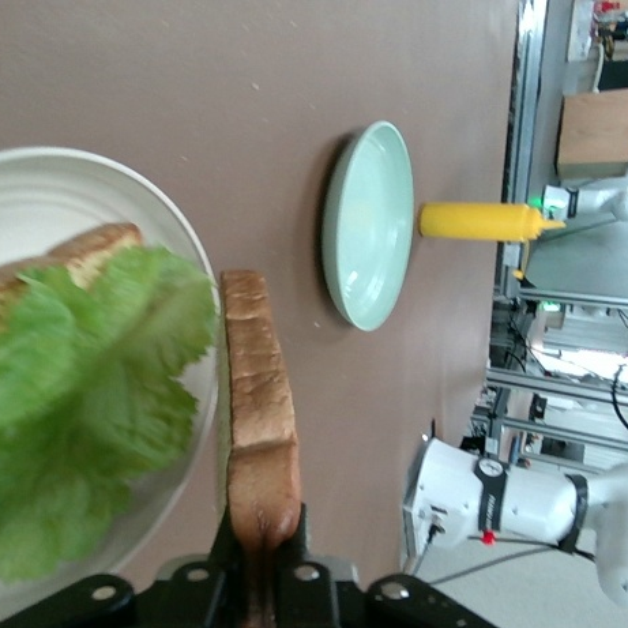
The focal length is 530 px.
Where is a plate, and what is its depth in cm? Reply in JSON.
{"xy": [369, 198], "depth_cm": 55.0}
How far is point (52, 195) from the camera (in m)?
0.230
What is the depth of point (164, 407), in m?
0.249
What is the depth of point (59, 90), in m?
0.234
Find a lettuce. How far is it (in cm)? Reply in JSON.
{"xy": [7, 482], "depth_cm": 19.9}
